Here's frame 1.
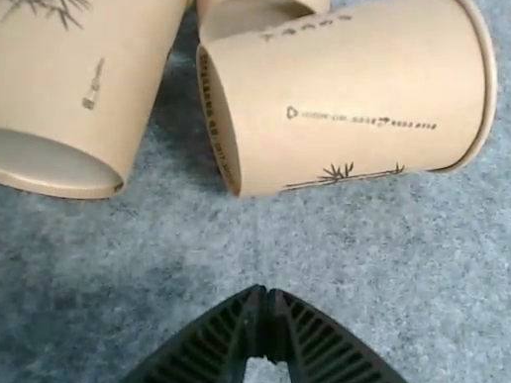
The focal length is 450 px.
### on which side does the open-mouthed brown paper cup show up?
right

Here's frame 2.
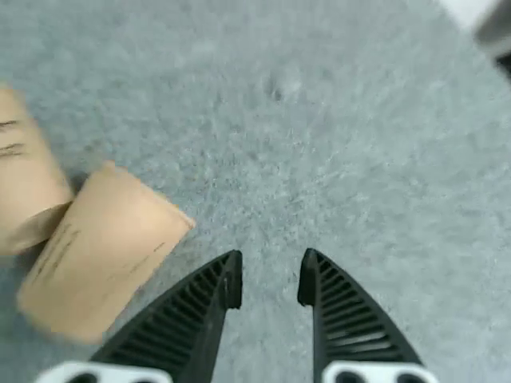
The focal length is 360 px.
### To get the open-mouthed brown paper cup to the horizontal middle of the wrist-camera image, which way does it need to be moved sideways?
right

